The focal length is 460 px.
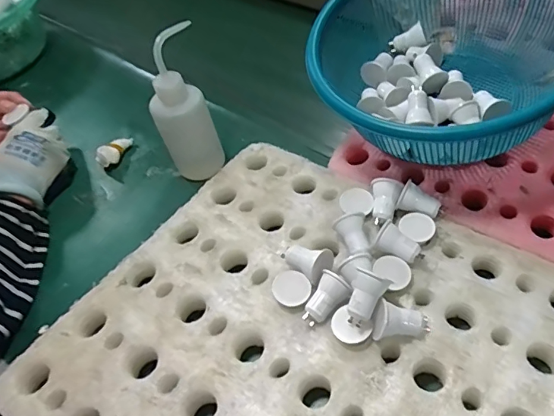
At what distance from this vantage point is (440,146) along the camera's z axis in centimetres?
45.5

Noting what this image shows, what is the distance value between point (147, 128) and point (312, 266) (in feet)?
1.322

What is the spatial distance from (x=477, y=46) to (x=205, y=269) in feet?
1.410

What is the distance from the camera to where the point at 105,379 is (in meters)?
0.416

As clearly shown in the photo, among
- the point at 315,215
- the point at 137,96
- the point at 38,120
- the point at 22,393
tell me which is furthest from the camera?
the point at 137,96

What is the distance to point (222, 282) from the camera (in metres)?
0.457

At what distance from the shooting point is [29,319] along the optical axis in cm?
51.1

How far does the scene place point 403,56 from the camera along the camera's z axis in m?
0.561

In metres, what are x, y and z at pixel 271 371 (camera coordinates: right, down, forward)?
(-0.004, 0.136, 0.394)

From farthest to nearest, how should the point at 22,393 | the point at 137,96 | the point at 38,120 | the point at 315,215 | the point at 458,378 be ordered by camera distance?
the point at 137,96, the point at 38,120, the point at 315,215, the point at 22,393, the point at 458,378

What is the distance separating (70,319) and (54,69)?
547mm

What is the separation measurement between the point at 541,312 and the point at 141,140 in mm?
537

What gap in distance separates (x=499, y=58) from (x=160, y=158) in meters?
0.453

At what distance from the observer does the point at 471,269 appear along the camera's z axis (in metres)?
0.420

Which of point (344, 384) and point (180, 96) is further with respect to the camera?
point (180, 96)

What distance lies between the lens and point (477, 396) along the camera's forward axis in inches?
13.77

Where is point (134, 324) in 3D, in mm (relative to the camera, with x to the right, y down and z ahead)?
(-129, 106, 444)

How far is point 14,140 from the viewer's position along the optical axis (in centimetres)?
58.2

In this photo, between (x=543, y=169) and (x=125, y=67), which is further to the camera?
(x=125, y=67)

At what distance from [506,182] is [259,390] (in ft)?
1.035

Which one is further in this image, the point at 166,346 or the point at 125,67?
the point at 125,67

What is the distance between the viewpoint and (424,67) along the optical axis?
520mm

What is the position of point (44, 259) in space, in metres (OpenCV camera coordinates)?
(-0.258, 0.057, 0.556)
